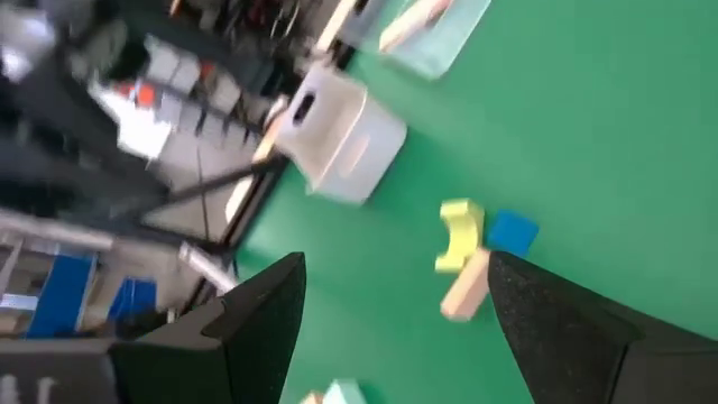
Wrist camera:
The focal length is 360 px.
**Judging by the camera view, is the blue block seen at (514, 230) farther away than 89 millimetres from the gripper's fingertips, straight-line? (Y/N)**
Y

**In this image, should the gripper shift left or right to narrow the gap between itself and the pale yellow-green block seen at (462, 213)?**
Right

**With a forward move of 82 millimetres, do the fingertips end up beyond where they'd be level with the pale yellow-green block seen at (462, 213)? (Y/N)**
N

